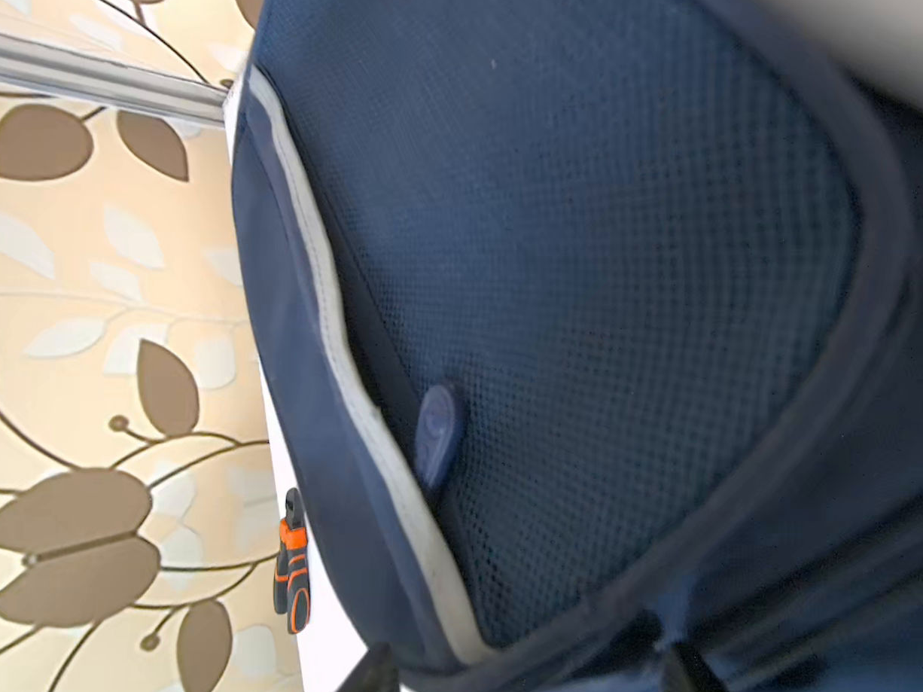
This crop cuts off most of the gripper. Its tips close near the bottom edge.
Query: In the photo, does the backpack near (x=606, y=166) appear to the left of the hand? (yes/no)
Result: no
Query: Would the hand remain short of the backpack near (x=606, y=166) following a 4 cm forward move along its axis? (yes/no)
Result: no
